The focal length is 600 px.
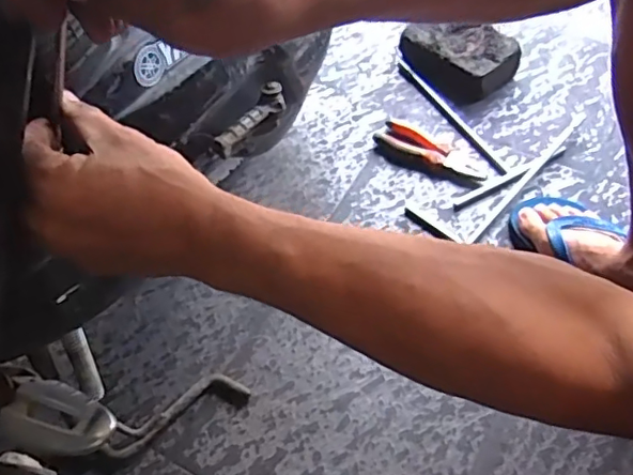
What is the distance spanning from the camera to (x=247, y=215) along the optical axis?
1.107 ft

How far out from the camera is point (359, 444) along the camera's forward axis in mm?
646

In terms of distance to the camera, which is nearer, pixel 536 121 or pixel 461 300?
pixel 461 300

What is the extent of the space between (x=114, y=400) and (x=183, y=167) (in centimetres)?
44.9

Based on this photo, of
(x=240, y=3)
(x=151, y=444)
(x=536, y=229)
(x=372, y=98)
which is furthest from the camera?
(x=372, y=98)

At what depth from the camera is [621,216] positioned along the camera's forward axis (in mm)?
774

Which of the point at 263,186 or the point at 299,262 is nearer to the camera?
the point at 299,262

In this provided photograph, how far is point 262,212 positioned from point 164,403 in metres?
0.432

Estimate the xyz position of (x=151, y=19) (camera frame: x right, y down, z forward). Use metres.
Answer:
(-0.077, -0.102, 0.286)

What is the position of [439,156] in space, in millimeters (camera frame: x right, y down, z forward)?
(174, -114, 837)

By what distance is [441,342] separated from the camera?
12.04 inches

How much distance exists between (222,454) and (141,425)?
3.75 inches

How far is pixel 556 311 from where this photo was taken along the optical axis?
300 millimetres

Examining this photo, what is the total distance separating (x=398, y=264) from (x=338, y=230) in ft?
0.128

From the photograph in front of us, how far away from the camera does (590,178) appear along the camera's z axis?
0.821 meters

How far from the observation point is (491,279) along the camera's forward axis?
314mm

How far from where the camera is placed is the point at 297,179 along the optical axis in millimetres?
866

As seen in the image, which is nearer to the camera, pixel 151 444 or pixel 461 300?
pixel 461 300

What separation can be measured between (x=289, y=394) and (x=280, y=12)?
48.6 cm

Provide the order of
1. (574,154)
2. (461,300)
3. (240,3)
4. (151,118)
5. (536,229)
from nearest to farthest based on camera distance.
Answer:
(240,3)
(461,300)
(151,118)
(536,229)
(574,154)

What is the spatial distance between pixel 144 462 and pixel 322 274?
44.2cm

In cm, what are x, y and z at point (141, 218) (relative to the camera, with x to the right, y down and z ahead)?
(-9.3, -1.0, 32.6)

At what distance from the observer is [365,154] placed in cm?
88.0
